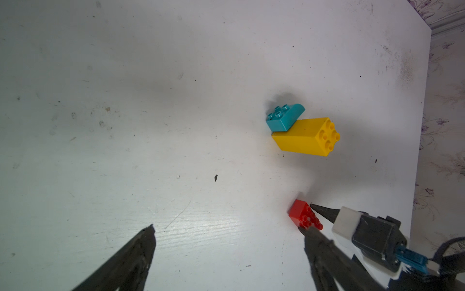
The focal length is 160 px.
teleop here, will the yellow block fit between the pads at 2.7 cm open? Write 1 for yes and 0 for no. 0
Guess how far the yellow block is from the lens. Approx. 18.9 cm.
